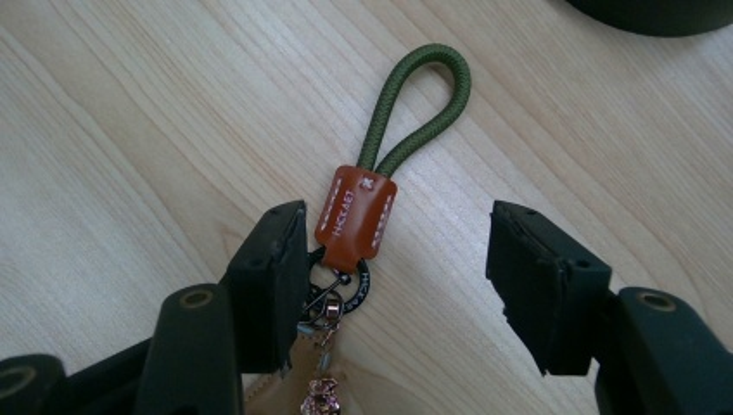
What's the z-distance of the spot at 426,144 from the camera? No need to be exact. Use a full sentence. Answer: The z-distance from the camera to the spot at 426,144 is 162 millimetres.
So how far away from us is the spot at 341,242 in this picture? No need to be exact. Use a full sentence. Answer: The estimated depth of the spot at 341,242 from the camera is 142 millimetres.
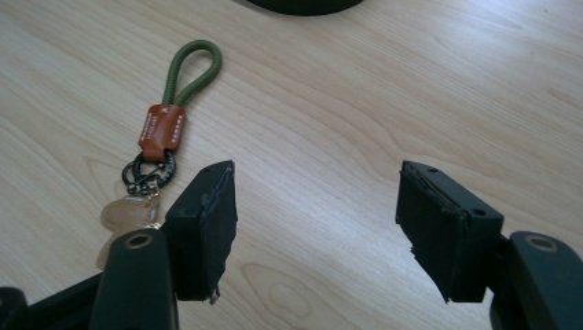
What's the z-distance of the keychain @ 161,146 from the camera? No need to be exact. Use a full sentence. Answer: The z-distance from the camera to the keychain @ 161,146 is 191 millimetres.
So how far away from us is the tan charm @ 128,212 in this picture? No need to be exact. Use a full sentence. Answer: The estimated depth of the tan charm @ 128,212 from the camera is 184 millimetres.
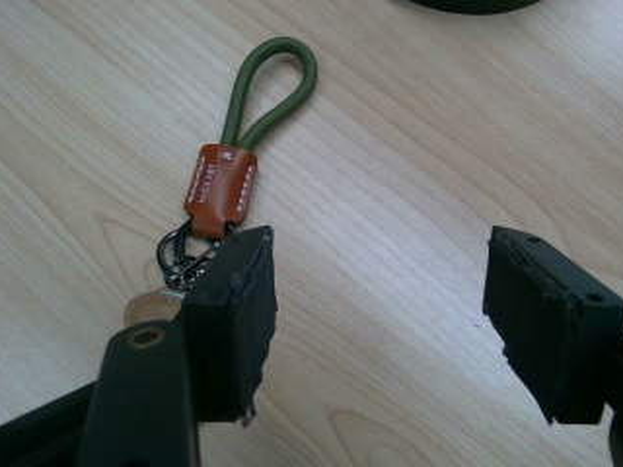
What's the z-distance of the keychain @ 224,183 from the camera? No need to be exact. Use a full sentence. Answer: The z-distance from the camera to the keychain @ 224,183 is 181 millimetres.
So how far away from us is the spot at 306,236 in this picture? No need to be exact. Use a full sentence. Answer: The estimated depth of the spot at 306,236 from the camera is 188 millimetres.
